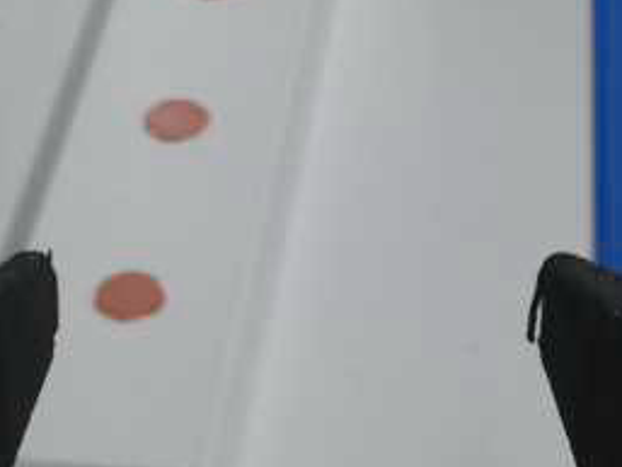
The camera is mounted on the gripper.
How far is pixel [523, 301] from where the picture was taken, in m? Its depth is about 0.392 m.
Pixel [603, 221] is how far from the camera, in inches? It's about 16.4 in away.
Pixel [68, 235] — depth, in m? Around 0.387 m.
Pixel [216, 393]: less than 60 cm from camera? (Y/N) Y
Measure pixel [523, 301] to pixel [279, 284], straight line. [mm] Straight line: 62 mm.
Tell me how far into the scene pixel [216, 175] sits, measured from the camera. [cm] About 40.1 cm from the camera.
